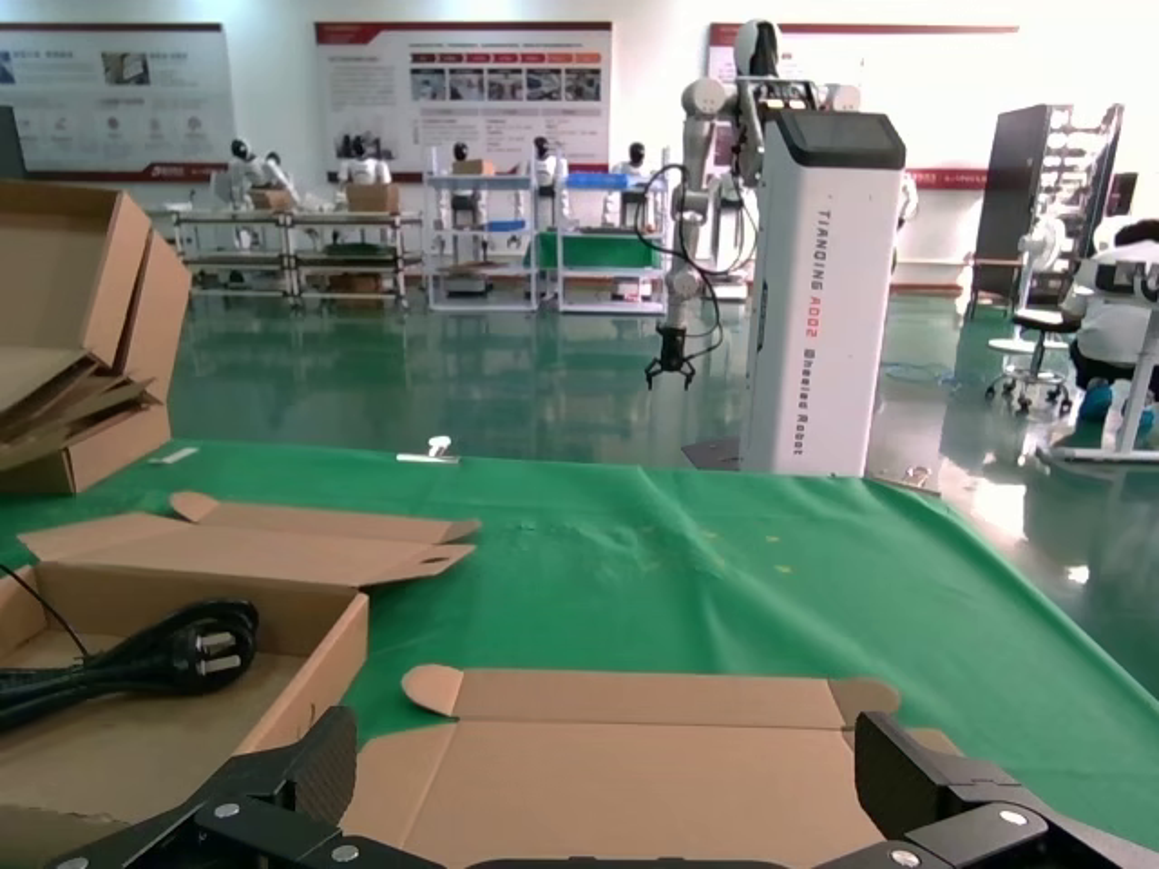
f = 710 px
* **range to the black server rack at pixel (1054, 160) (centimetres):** 484.5
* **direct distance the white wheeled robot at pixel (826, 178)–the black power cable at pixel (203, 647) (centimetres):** 149.5
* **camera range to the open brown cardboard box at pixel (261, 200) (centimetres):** 548.0
